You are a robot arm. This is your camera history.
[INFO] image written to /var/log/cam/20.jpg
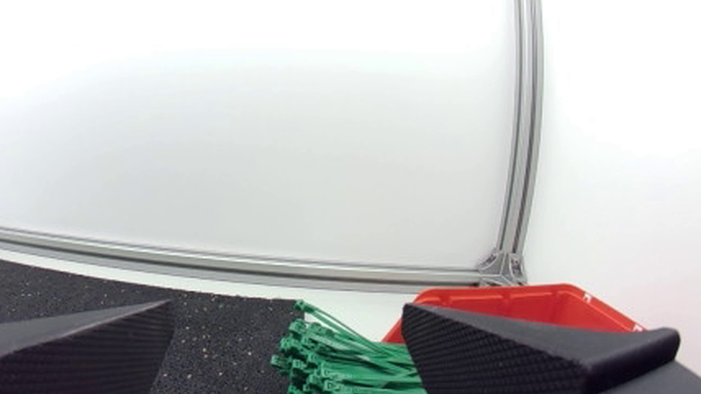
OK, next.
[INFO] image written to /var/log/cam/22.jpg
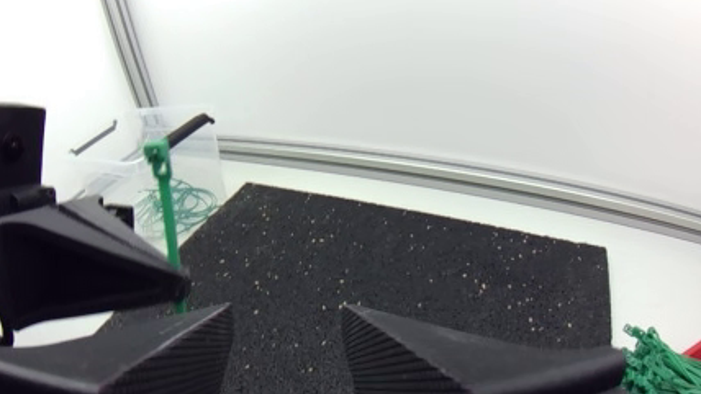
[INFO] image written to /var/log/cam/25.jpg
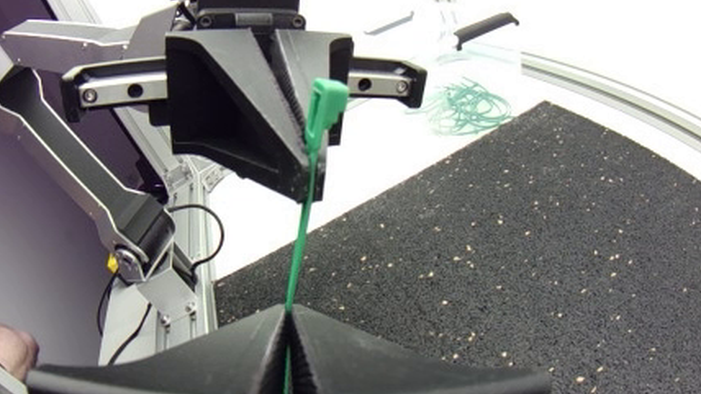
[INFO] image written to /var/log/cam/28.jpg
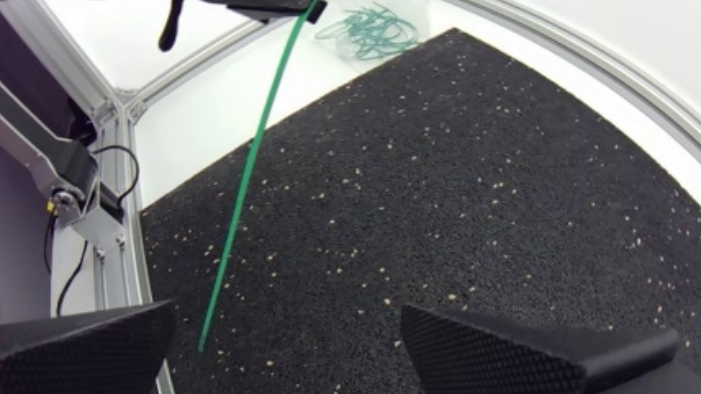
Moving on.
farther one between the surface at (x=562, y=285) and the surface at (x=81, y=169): the surface at (x=81, y=169)
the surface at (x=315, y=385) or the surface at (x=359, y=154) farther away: the surface at (x=359, y=154)
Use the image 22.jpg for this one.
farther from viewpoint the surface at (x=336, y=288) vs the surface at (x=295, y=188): the surface at (x=295, y=188)
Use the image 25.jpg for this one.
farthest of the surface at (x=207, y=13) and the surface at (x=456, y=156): the surface at (x=456, y=156)
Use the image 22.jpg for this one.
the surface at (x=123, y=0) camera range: 65.8 centimetres
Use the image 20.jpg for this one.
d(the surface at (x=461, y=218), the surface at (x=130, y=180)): 60.3 centimetres
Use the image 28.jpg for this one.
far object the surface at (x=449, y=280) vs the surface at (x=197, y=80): the surface at (x=197, y=80)
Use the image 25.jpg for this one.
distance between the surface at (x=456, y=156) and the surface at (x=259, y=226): 31.6 centimetres
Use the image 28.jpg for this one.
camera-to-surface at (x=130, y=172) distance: 55.3 centimetres
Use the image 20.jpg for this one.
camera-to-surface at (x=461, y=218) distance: 66.3 centimetres
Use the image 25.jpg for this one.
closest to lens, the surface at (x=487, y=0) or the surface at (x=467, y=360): the surface at (x=467, y=360)
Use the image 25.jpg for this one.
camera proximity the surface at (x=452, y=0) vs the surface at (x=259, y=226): the surface at (x=259, y=226)
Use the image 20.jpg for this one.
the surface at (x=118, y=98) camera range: 55.3 centimetres
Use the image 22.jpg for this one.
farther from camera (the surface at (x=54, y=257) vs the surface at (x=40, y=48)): the surface at (x=40, y=48)
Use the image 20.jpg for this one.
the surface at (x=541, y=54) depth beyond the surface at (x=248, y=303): 9.3 centimetres
